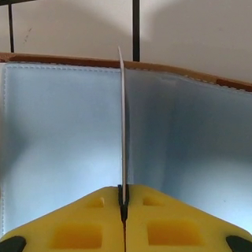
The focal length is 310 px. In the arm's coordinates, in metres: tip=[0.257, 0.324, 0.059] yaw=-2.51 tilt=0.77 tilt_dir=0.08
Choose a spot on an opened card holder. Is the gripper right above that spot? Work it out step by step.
Opened card holder: pixel (181, 149)
Where the gripper would land: (181, 171)
Offset right in the picture ≈ -0.001 m
Offset up in the picture ≈ 0.009 m
Picture right, in the arm's axes = (cos(yaw), sin(yaw)) = (cos(-2.51), sin(-2.51)) = (-0.807, -0.590)
Picture up, in the arm's axes = (-sin(yaw), cos(yaw)) = (0.590, -0.807)
Move = offset right * picture right + offset up * picture up = -0.001 * (-0.807, -0.590) + 0.009 * (0.590, -0.807) = (0.006, -0.007) m
New position = tip + move = (0.257, 0.324) + (0.006, -0.007) = (0.263, 0.317) m
Distance to move = sqrt(0.006^2 + (-0.007)^2) = 0.009 m
Lined up (within 0.02 m)? 0.009 < 0.02, so yes
